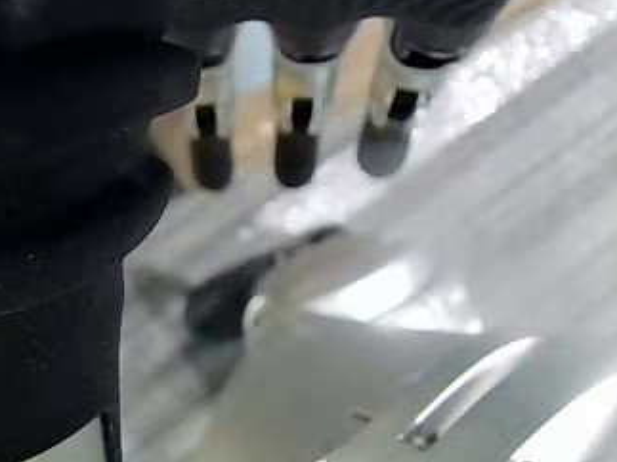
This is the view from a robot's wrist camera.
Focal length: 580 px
Q: How far does the spot at (482,102) lie from the point of view of this shot?
A: It's about 63.1cm away.
Q: I want to know how far the spot at (184,359) is from the camera.
A: 57.0cm from the camera.
Q: How far is it from the spot at (302,149) over to the spot at (184,359)?
A: My estimate is 43.0cm.
Q: Could you check which is nearer to the camera, the spot at (360,440) or the spot at (501,231)?
A: the spot at (360,440)
Q: Now determine: the spot at (302,149) or the spot at (165,289), which is farther from the camera?
A: The spot at (165,289) is the farther one.
Q: What is the depth value of the spot at (493,126)?
A: It's 62.9cm away.
